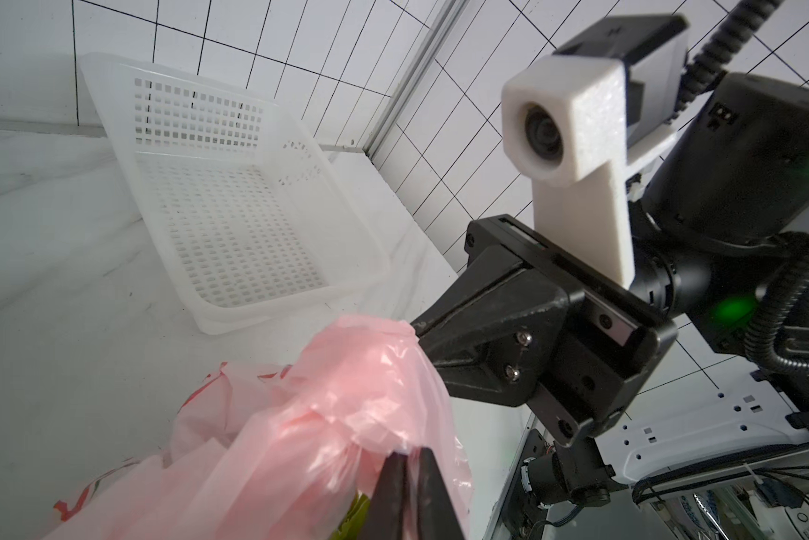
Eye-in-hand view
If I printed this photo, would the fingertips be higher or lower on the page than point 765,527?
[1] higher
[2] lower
[1]
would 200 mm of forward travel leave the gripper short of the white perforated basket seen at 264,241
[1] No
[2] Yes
[2]
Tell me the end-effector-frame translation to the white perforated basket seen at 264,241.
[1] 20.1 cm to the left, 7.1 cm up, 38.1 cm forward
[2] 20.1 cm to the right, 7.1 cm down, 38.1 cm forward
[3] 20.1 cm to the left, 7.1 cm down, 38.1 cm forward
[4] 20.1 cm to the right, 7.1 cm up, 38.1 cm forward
[3]
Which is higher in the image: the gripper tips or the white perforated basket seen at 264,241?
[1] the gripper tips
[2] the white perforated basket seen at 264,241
[2]
